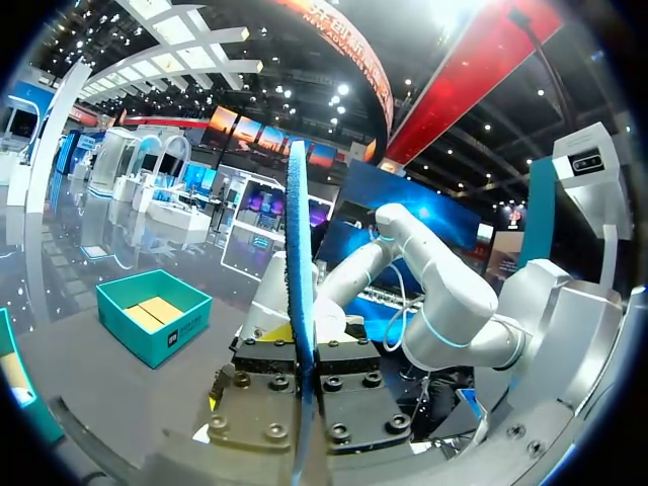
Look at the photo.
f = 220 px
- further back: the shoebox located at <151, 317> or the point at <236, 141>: The point at <236, 141>
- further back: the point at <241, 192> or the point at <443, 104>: The point at <241, 192>
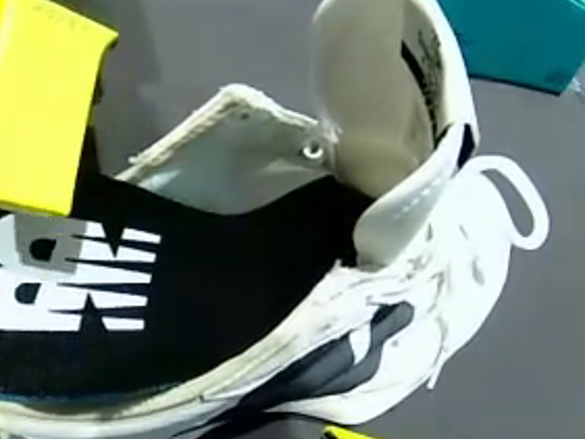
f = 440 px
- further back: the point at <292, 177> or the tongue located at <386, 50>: The point at <292, 177>
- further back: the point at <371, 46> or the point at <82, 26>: The point at <371, 46>
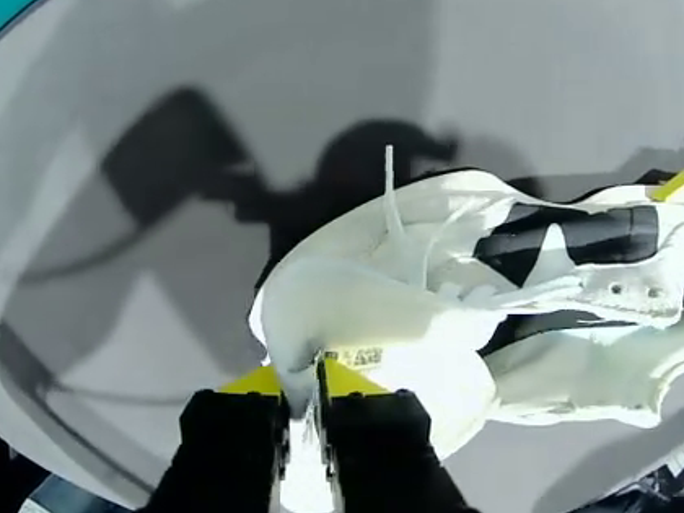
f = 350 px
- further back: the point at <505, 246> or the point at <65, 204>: The point at <65, 204>
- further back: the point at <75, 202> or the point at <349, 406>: The point at <75, 202>
